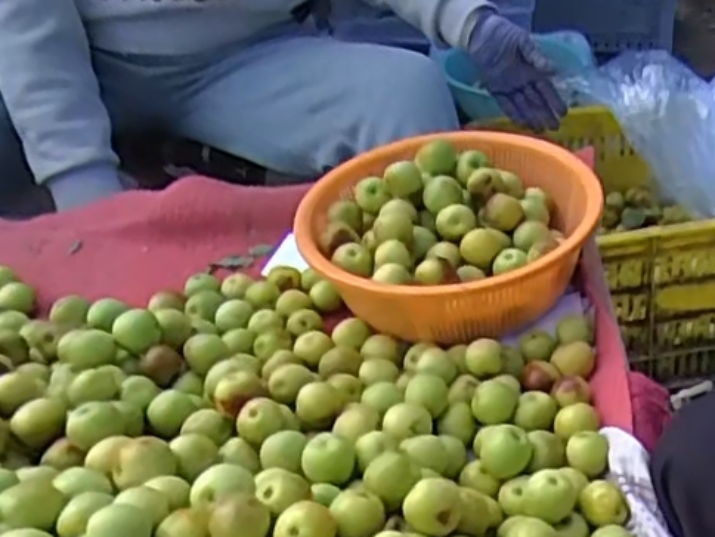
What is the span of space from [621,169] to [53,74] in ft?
2.693

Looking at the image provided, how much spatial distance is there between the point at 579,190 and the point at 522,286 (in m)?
0.204

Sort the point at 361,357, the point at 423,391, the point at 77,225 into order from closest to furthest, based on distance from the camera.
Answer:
the point at 423,391
the point at 361,357
the point at 77,225

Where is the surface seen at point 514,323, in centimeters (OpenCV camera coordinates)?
(13.5, 4.6, 71.6)

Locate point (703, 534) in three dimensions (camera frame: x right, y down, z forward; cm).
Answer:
(20.3, 15.8, 47.6)

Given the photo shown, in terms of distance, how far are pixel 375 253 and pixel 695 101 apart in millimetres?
737

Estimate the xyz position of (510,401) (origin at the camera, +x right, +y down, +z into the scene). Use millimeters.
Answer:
(117, 101, 642)

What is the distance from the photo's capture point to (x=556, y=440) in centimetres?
61.5

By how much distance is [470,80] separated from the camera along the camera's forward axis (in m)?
1.539

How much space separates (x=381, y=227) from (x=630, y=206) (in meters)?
0.669

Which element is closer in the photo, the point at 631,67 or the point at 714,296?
the point at 714,296

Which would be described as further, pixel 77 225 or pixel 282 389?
pixel 77 225

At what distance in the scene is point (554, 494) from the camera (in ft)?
1.805

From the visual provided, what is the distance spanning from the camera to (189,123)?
1.377 meters

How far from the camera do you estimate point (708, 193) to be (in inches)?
50.77

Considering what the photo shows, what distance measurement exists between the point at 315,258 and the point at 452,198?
0.142 m

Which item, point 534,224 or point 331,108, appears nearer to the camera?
point 534,224

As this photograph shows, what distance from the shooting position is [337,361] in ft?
2.429

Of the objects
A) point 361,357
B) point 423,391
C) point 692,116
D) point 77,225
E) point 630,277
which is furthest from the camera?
point 692,116

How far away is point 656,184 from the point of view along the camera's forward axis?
1.307m

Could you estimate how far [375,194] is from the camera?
82.3 centimetres

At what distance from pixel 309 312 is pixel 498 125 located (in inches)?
24.88

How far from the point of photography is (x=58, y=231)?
102.6cm
